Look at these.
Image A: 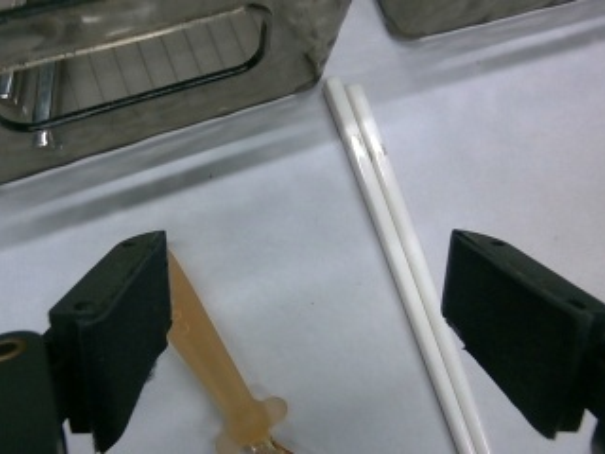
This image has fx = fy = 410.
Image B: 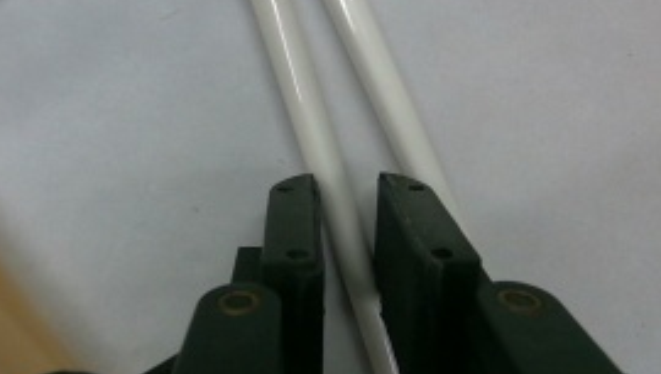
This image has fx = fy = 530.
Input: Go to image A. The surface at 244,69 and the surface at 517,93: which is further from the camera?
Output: the surface at 517,93
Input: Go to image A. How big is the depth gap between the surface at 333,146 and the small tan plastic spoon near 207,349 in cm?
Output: 3.7 centimeters
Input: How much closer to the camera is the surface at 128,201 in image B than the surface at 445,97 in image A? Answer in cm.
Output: 8.2 centimeters
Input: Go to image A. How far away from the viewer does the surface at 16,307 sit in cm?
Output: 14.0 centimeters
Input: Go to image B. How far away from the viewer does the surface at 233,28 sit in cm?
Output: 11.0 centimeters
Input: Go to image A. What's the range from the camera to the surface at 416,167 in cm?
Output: 18.0 centimeters
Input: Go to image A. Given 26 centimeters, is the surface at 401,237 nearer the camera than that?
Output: yes
